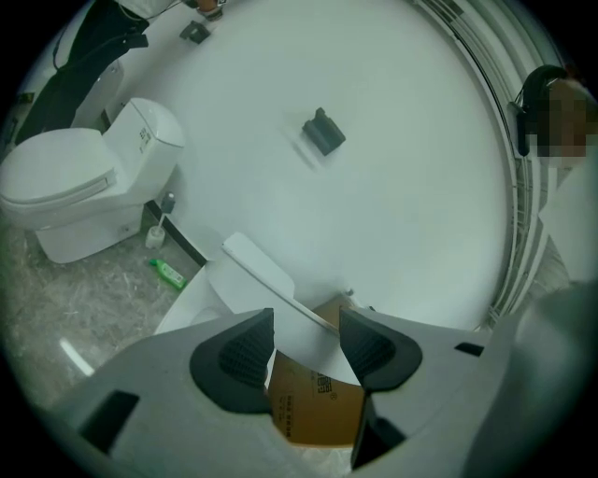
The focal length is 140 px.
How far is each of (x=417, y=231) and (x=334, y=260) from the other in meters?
0.545

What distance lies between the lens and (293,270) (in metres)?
0.838

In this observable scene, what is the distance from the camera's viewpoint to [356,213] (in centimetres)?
69.9

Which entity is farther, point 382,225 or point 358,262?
point 358,262

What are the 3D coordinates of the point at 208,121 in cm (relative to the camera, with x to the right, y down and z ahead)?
(-48.2, -59.9, 51.0)

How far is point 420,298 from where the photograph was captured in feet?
3.153

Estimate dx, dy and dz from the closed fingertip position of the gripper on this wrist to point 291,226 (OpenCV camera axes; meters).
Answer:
(-0.075, -0.121, 0.621)

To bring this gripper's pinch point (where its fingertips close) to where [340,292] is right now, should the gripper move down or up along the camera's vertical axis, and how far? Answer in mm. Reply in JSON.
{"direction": "down", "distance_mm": 306}

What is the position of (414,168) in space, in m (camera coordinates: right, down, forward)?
(0.587, -0.378, 0.591)

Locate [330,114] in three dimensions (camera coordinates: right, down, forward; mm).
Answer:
(121, -576, 517)

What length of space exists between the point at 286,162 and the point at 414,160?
0.669 m

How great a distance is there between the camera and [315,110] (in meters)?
0.512

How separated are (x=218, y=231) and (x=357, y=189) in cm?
79.5

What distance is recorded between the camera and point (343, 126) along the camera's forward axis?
1.767 ft

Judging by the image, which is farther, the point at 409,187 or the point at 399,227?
the point at 399,227

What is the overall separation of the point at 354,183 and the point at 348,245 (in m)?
0.332

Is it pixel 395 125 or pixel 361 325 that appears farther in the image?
pixel 395 125

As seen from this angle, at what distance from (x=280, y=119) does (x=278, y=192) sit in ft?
1.160

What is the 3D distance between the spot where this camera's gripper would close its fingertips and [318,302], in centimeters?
92.6

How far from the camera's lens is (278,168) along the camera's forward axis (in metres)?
0.620

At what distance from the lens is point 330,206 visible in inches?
27.16

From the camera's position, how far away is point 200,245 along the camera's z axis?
781 millimetres

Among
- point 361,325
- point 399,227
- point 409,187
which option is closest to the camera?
point 361,325

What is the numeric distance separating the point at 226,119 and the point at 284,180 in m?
0.436

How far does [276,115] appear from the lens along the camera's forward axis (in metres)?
0.521

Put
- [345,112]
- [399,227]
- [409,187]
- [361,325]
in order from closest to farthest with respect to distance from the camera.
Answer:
[361,325], [345,112], [409,187], [399,227]

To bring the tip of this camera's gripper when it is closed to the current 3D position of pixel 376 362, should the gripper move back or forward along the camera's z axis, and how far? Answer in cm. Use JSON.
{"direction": "back", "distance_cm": 5.8}
